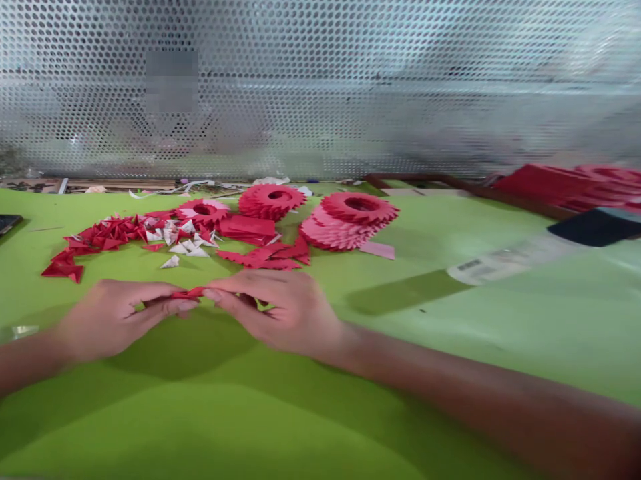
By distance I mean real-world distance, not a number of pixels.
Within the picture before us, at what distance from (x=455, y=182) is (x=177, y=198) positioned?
2.419 feet

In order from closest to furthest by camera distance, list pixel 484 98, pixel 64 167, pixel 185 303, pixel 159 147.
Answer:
pixel 185 303
pixel 64 167
pixel 159 147
pixel 484 98

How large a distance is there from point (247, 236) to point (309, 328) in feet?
0.723

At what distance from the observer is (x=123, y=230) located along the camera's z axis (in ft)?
0.820

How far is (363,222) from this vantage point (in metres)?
0.375

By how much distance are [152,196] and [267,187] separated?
0.242 metres

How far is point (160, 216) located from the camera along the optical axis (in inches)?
12.11

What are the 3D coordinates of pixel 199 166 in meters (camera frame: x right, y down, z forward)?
(-0.318, -0.306, 0.581)

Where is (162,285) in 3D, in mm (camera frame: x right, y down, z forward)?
(-121, 56, 153)

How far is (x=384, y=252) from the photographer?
0.459 meters

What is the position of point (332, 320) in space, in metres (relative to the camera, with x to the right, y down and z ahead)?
(0.008, 0.081, 0.197)

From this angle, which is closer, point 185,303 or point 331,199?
point 185,303

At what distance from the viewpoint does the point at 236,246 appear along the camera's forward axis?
344 mm

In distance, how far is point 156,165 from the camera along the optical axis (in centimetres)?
51.0

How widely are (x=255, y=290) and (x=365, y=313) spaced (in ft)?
0.646

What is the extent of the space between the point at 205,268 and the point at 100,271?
151mm

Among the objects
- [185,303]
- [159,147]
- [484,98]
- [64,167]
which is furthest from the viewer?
[484,98]

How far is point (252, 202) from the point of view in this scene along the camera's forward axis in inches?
15.16

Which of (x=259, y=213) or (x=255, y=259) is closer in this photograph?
(x=255, y=259)

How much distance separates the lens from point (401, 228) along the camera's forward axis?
55.3 centimetres

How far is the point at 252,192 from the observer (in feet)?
1.306

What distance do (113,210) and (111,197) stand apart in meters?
0.057

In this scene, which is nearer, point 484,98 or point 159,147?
point 159,147
